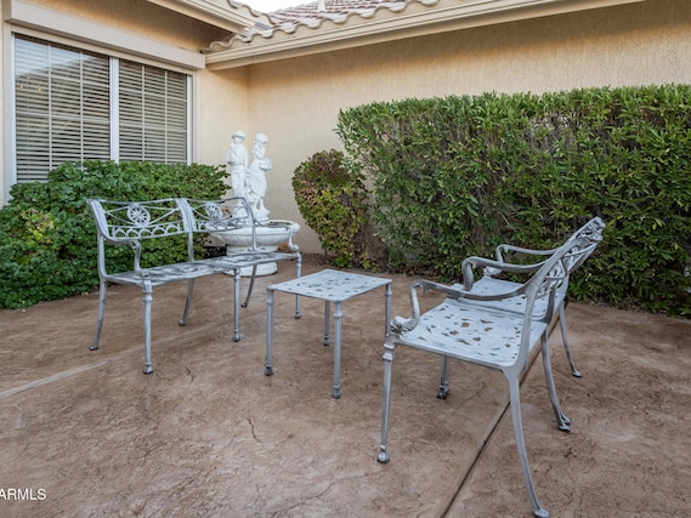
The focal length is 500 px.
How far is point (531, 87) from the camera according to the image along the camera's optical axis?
534 centimetres

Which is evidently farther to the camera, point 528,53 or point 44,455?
point 528,53

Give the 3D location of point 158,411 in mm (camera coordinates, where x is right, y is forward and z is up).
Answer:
(-890, 2363, -728)

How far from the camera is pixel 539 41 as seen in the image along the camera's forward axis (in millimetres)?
5258

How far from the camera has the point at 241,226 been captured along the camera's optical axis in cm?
430

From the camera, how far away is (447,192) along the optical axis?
5000 mm

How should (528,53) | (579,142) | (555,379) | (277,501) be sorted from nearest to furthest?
(277,501)
(555,379)
(579,142)
(528,53)

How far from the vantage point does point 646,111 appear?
402cm

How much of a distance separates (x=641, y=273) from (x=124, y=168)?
5.05 metres

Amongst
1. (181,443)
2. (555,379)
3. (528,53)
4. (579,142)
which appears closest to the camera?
(181,443)

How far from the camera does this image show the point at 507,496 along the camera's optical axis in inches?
69.7

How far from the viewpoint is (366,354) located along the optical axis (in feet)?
10.5

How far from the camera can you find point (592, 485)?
1841 mm

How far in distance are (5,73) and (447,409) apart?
16.5 feet

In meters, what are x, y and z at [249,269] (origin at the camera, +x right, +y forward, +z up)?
(-1.08, 5.57, -0.12)

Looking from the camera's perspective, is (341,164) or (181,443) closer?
(181,443)

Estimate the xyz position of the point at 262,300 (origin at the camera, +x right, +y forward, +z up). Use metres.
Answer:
(-0.76, 4.59, -0.38)

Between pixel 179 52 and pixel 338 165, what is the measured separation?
99.9 inches

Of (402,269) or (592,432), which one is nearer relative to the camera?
(592,432)

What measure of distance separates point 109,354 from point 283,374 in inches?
45.3

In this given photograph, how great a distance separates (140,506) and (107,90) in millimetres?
5281

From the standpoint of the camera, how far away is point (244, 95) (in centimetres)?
754

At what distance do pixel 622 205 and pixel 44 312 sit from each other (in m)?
4.91
